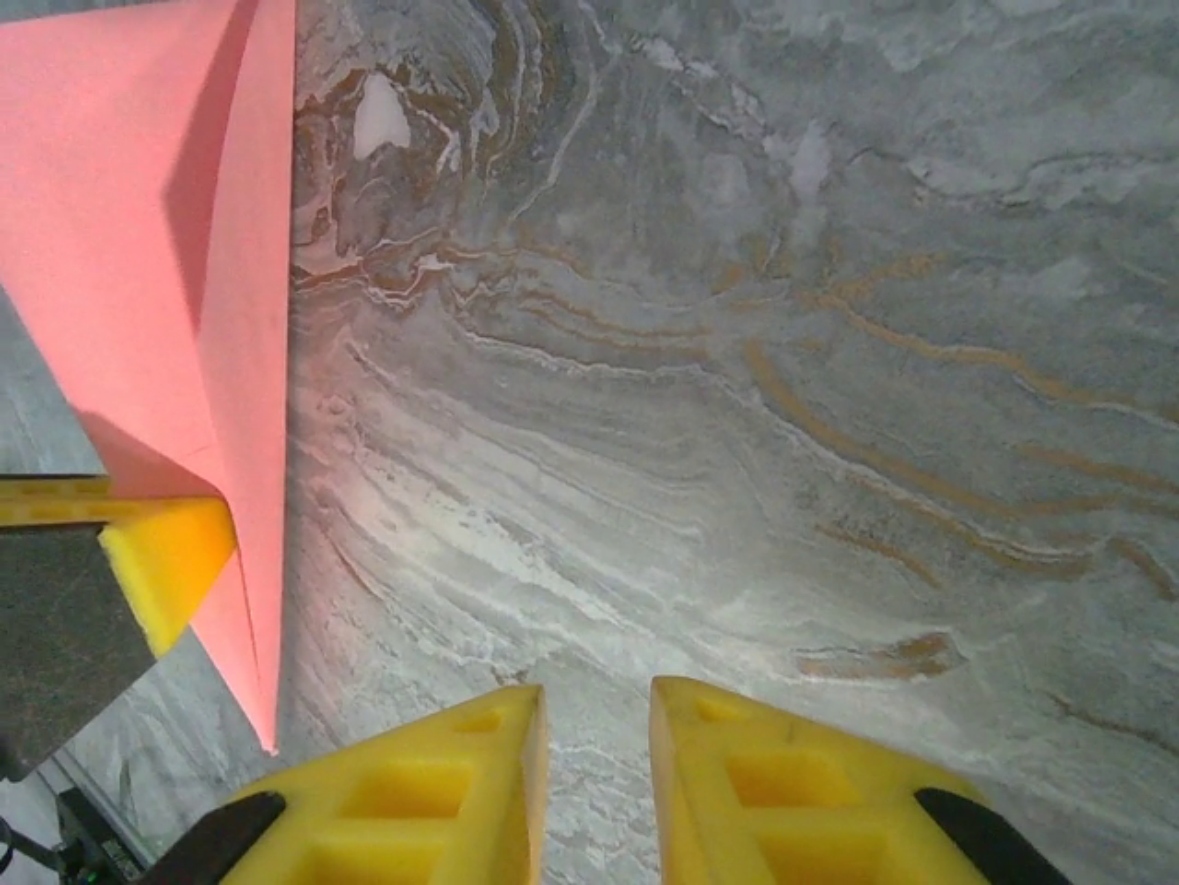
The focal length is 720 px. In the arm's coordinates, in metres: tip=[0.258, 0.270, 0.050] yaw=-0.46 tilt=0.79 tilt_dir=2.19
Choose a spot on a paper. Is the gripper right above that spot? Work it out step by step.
Paper: pixel (144, 161)
Where the gripper would land: (735, 640)
Offset right in the image: about -0.145 m
Offset up in the image: about 0.099 m
Image right, in the arm's axes = (cos(yaw), sin(yaw)) = (cos(-0.46), sin(-0.46)) = (0.896, -0.444)
Image up, in the arm's axes = (-sin(yaw), cos(yaw)) = (0.444, 0.896)
Move = offset right * image right + offset up * image up = -0.145 * (0.896, -0.444) + 0.099 * (0.444, 0.896) = (-0.086, 0.153) m
New position = tip + move = (0.258, 0.270) + (-0.086, 0.153) = (0.172, 0.423) m
Distance to move = sqrt((-0.086)^2 + 0.153^2) = 0.176 m
Lined up (within 0.02 m)? 0.176 >= 0.02, so no
